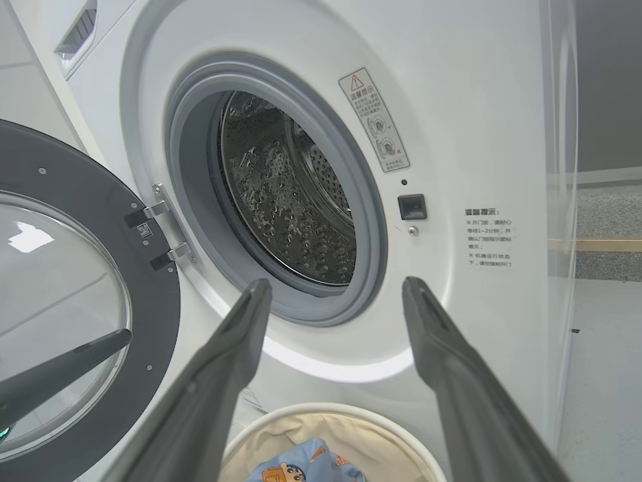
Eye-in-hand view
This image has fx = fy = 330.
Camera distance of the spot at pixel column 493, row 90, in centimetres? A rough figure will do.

It's about 19 cm away.

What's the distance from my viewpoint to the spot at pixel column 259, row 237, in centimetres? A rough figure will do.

It's about 53 cm away.

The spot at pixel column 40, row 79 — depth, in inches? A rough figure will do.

It's roughly 64 in from the lens.

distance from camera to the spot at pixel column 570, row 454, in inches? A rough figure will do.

It's 19 in away.

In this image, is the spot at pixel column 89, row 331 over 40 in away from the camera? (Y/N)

N

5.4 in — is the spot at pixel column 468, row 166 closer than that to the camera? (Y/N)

N

